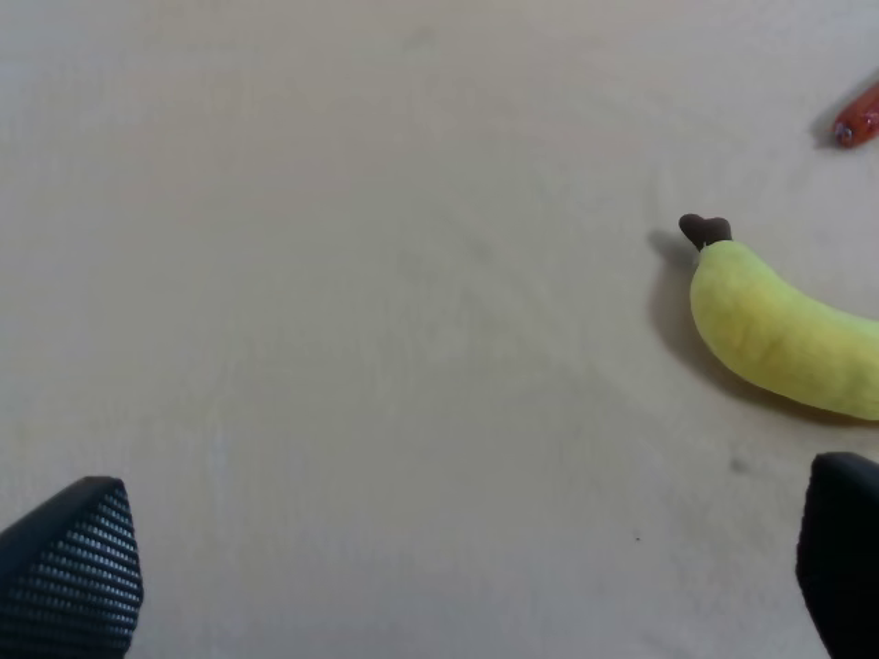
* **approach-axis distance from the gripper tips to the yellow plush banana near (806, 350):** 251 millimeters
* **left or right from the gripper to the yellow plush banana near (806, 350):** right
